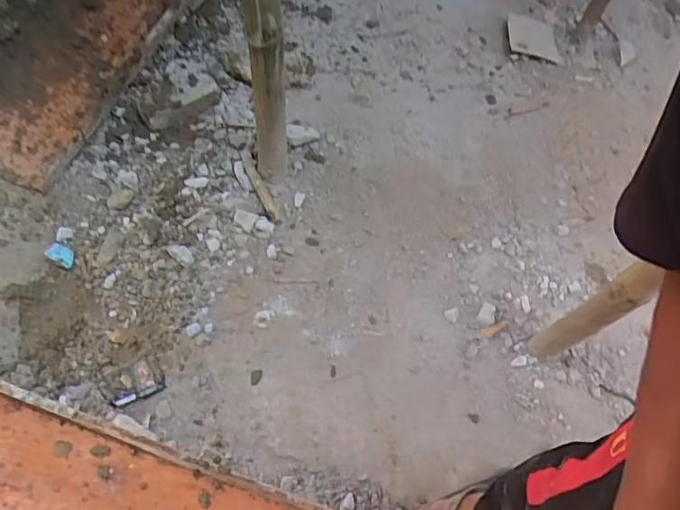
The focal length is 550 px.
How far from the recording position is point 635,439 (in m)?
0.395

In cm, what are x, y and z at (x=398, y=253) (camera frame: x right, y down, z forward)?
(13.7, -0.3, 129.9)

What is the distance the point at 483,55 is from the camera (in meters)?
1.738

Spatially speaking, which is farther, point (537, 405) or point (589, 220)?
point (589, 220)

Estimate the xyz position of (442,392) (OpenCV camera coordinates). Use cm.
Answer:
(21.5, 28.8, 116.0)

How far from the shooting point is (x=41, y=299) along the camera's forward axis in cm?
117.7

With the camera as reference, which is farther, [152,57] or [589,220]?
[152,57]

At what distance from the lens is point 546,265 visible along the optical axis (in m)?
1.312

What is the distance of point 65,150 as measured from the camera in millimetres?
1344

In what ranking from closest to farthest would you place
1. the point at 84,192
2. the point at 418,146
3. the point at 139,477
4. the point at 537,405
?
the point at 139,477
the point at 537,405
the point at 84,192
the point at 418,146

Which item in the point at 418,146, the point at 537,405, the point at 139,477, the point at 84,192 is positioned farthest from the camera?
the point at 418,146

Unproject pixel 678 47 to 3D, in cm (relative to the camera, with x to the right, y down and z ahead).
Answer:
(103.5, -63.5, 169.0)

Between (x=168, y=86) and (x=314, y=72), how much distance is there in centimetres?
44.2

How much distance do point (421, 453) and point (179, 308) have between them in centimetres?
59.3

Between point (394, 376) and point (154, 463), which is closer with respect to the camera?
point (154, 463)

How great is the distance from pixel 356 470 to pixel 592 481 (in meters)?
0.556

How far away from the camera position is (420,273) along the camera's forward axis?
1283mm

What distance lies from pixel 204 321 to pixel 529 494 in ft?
2.423

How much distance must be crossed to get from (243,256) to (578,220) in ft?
2.746

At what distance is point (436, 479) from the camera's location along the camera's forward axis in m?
1.078

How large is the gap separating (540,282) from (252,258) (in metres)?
0.674

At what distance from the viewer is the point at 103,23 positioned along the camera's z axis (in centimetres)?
156.4

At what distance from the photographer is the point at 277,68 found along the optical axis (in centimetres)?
108.2
